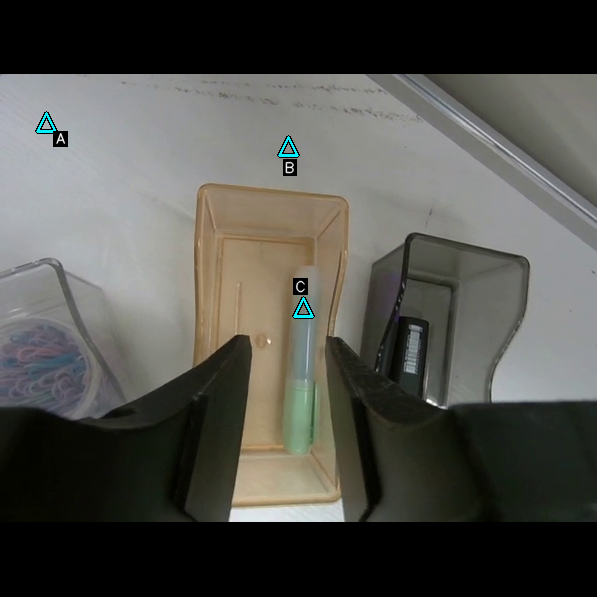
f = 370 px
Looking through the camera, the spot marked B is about 10 inches away.
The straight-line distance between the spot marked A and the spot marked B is 6 inches.
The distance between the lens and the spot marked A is 9 inches.
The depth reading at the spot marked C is 10 inches.
